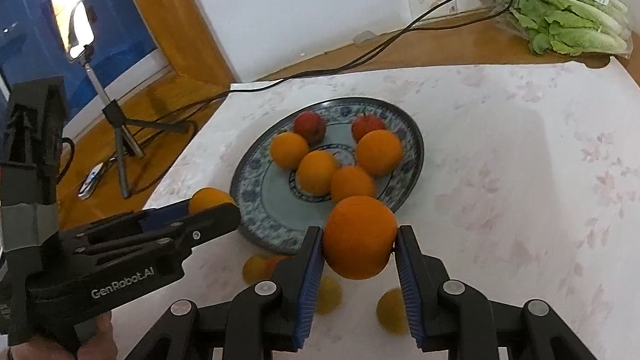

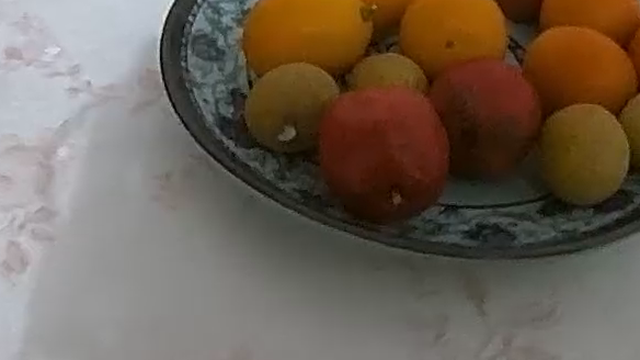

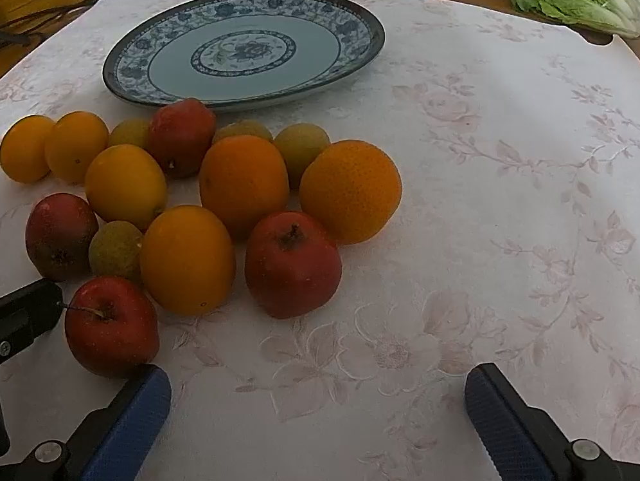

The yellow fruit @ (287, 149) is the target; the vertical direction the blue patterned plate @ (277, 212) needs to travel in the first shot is up.
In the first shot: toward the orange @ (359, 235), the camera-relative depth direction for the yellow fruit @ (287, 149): closer
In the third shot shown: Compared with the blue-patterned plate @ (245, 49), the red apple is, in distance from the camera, closer.
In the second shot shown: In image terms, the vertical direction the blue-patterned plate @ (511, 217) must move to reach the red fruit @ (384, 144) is up.
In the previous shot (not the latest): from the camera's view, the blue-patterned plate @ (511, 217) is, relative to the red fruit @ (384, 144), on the right.
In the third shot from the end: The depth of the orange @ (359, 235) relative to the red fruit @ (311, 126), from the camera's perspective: closer.
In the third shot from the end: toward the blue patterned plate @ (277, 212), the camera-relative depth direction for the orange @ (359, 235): farther
